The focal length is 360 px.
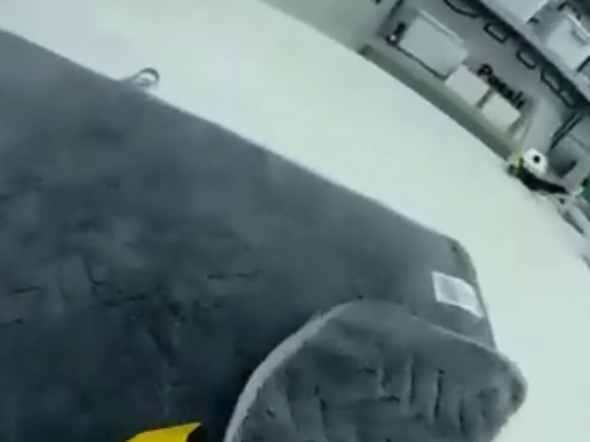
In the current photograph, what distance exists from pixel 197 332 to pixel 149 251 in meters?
0.047

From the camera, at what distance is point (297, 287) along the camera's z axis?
20.0 centimetres

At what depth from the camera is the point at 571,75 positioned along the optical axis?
4.706 feet

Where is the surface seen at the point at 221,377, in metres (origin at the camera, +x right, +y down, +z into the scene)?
(-0.034, 0.064, 0.144)

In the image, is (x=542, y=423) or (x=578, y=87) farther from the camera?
(x=578, y=87)

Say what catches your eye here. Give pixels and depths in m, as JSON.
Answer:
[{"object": "small white label", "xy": [458, 294], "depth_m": 0.267}]

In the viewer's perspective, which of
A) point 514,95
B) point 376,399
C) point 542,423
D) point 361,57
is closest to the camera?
point 376,399

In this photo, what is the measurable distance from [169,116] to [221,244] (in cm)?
13.2

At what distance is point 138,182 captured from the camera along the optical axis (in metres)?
0.203

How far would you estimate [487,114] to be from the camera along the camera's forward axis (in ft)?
6.518

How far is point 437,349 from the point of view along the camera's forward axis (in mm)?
187

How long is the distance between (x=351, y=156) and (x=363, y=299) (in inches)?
7.95

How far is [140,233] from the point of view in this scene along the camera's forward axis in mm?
177

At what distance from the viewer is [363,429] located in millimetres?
148

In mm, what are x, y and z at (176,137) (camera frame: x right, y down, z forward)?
(-88, -61, 252)

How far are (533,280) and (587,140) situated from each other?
8.425 feet

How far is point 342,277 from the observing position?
0.726 feet

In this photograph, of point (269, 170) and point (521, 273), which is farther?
point (521, 273)
